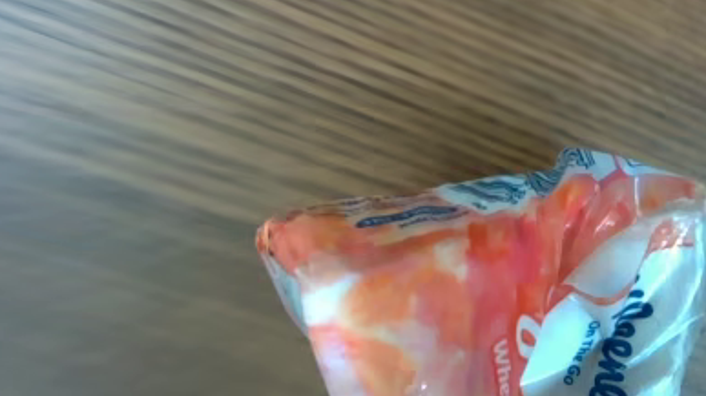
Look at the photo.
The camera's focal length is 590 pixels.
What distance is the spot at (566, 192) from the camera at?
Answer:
Roughly 8.4 centimetres from the viewpoint.
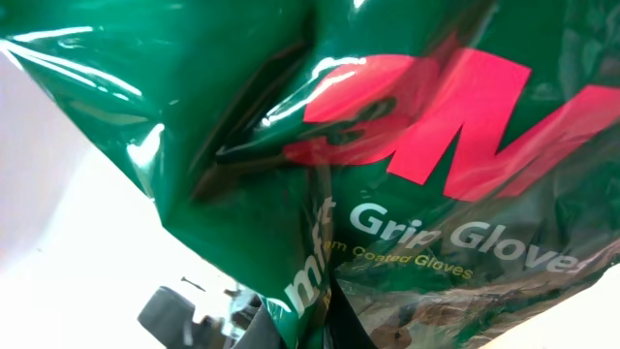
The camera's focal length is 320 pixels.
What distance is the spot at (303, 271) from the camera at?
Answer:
Roughly 6.7 centimetres from the viewpoint.
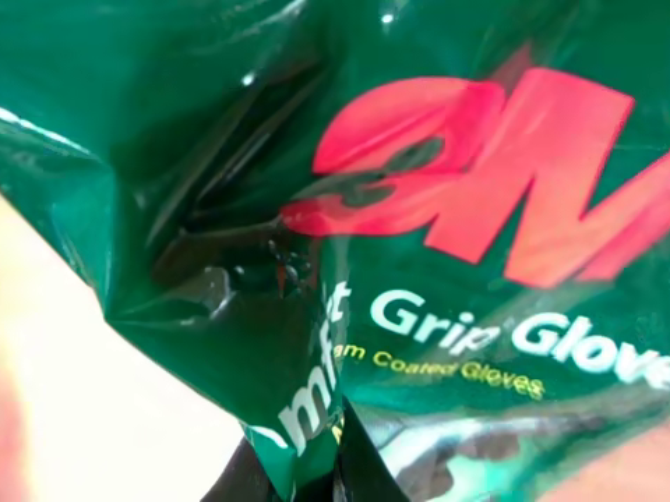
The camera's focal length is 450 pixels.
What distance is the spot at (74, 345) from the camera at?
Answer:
Roughly 38.0 centimetres from the viewpoint.
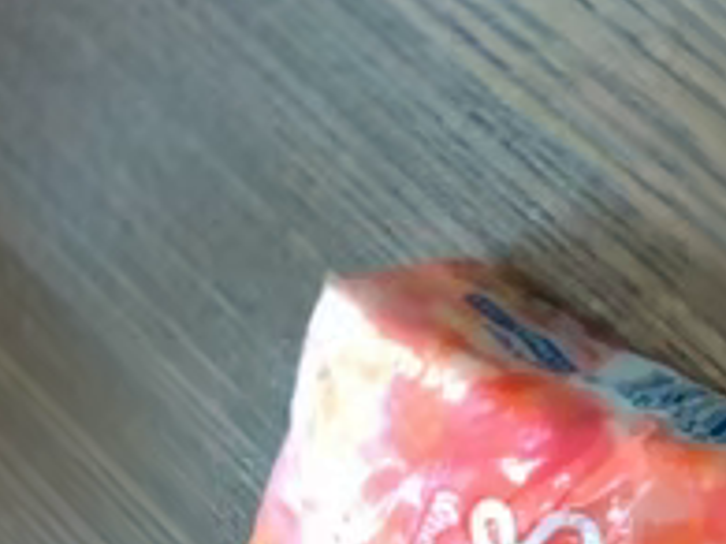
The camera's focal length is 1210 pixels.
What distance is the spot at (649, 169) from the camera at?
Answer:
Roughly 13.0 centimetres from the viewpoint.
